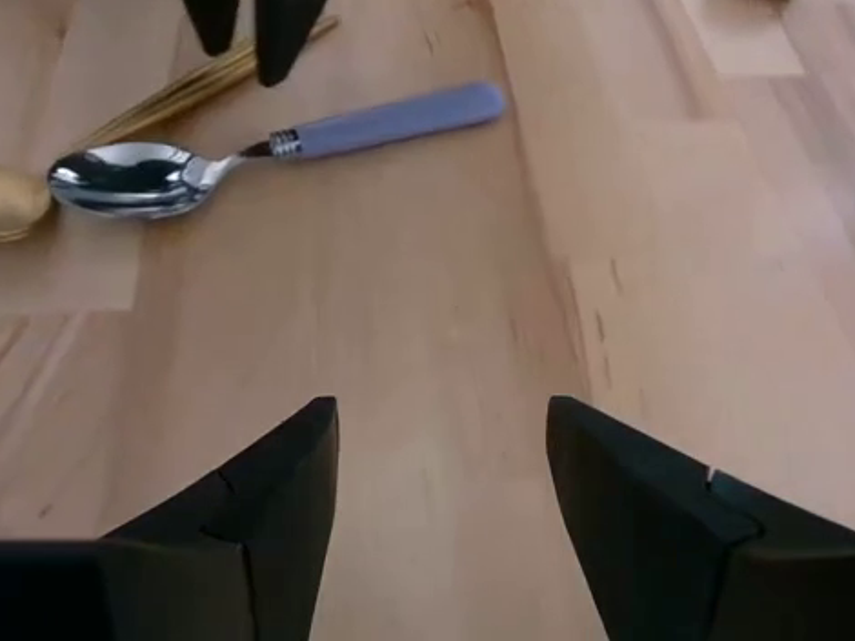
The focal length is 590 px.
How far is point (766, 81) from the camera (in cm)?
25.1
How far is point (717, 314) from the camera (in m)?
0.194
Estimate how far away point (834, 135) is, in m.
0.237
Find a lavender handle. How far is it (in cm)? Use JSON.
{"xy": [462, 106], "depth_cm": 22.7}
